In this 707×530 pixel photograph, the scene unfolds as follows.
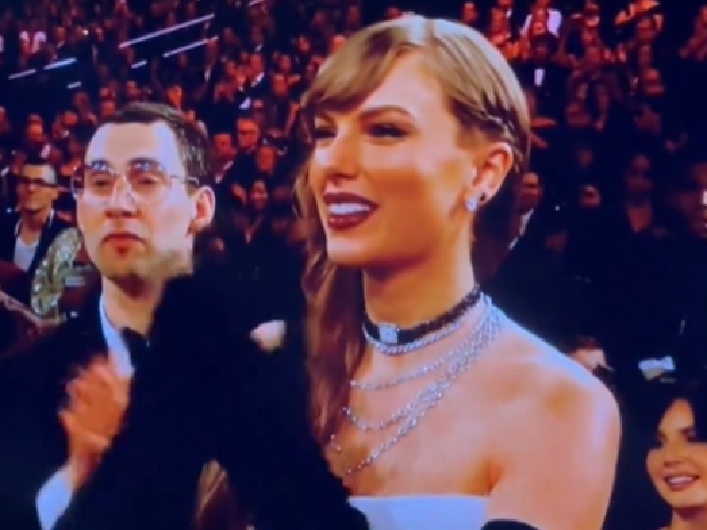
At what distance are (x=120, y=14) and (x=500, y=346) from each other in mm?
953

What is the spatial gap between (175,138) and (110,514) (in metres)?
0.67

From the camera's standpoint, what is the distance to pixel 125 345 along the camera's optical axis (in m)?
2.26

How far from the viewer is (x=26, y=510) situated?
7.49 feet

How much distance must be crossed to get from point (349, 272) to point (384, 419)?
253 millimetres

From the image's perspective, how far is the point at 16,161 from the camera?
94.0 inches

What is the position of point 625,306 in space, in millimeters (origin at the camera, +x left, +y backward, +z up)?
(-420, -1969, -64)

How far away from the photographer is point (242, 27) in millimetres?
2245

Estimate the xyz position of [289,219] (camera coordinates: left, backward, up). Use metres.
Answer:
(0.11, -2.17, 0.08)

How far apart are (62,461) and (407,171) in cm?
82

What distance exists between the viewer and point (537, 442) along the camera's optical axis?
1958mm

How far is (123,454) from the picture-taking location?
221 cm

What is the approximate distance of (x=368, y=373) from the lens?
208 cm

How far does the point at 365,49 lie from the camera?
2.12 metres

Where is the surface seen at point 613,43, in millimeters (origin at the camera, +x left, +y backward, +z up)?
(-413, -2027, 352)

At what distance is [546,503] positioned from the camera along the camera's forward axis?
1.94 metres

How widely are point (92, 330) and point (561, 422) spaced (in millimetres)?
866

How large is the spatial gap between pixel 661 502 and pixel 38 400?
1108 mm
